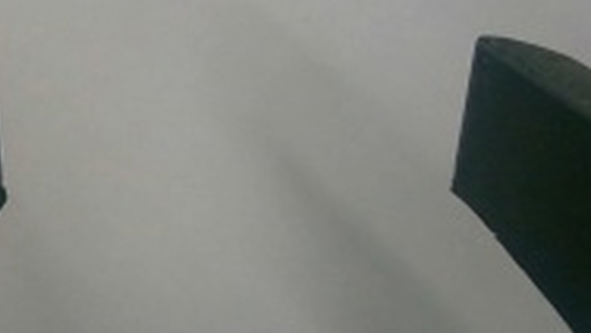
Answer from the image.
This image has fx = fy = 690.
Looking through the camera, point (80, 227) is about 17.4 cm away.
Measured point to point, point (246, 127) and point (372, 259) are 4.6 cm apart.
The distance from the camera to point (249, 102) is 18.1 cm.
